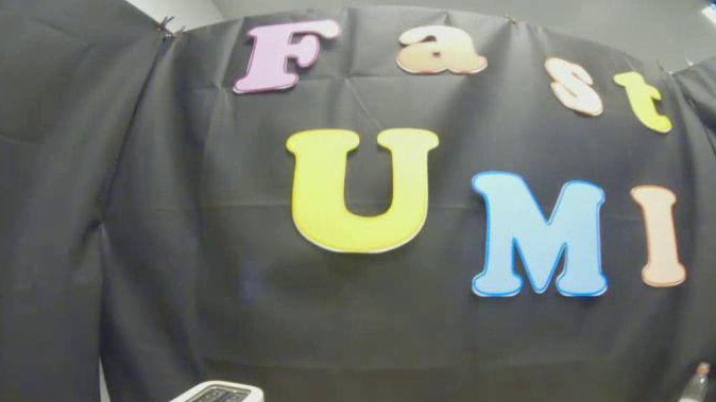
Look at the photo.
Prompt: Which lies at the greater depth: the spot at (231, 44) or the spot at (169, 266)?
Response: The spot at (231, 44) is further.

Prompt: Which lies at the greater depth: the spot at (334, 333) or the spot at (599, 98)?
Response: The spot at (599, 98) is further.

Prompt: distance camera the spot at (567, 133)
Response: Estimated at 77.6 centimetres.

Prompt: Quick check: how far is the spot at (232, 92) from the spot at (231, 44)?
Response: About 25.6 centimetres apart.

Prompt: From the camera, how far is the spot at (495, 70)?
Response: 83.3 centimetres.

